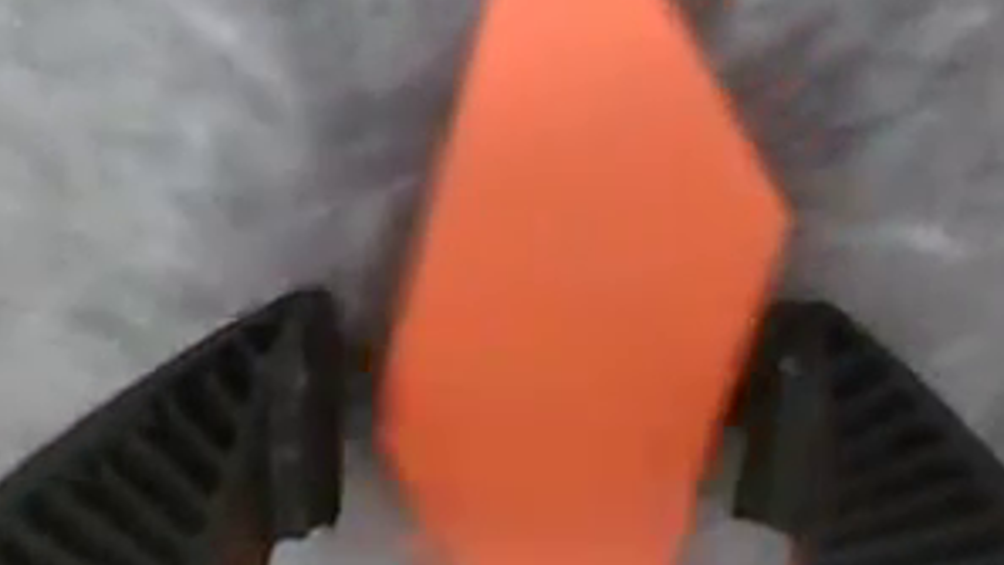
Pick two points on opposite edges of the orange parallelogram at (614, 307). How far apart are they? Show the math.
True size ≈ 2.6 cm
Opposite edges: (409, 248), (750, 346)
Size in pixels = √((750 − 409)² + (346 − 248)²) = 355 px
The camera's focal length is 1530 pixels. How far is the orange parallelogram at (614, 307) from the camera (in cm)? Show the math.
Depth = focal length × true size / size in pixels = 1530 × 2.6 / 355 = 11.2 cm
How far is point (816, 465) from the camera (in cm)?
10.3
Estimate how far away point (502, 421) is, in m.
0.116
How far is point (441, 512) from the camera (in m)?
0.118
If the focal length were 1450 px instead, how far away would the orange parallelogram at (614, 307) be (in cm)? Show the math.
Depth = focal length × true size / size in pixels = 1450 × 2.6 / 355 = 10.6 cm
